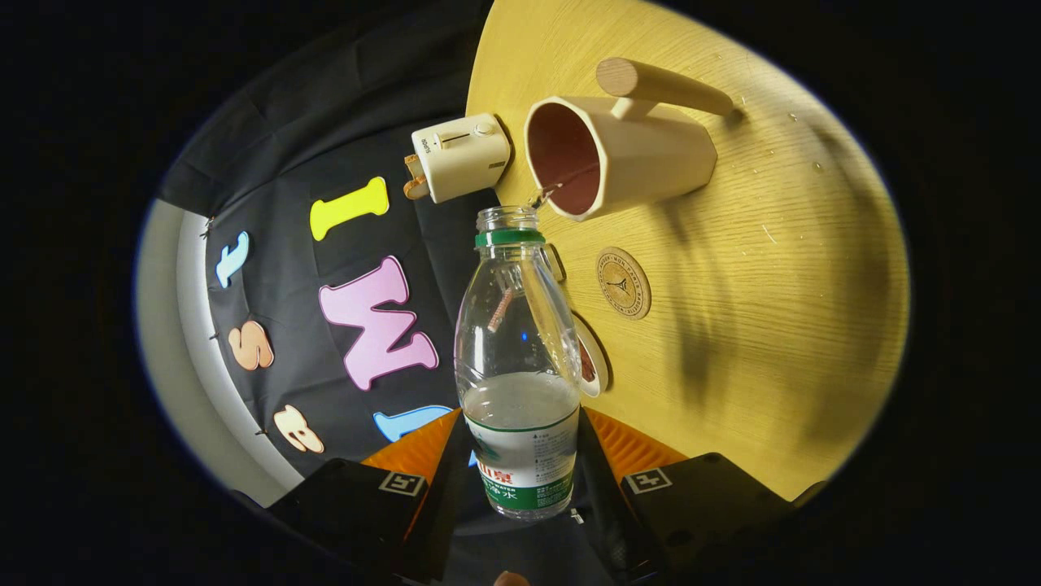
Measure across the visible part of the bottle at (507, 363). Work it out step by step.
Physical span ≈ 5.4 cm
Endpoints: (455, 368), (579, 358)
Apparent span = sqrt((579 - 455)^2 + (368 - 358)^2) = 124 px
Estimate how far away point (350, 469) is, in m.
0.061
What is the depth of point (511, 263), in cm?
10.7
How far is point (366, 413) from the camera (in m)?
0.601
